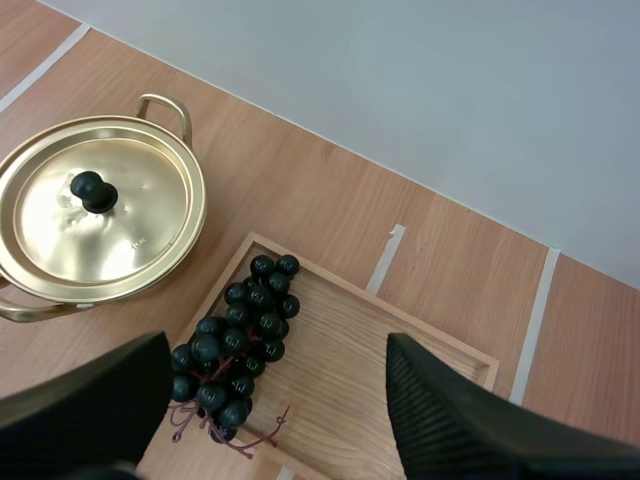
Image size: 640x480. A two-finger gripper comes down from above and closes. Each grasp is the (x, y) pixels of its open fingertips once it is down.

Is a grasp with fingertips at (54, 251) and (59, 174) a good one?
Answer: No

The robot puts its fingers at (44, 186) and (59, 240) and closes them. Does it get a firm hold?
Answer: No

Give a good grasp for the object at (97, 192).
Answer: [[73, 215], [126, 178]]

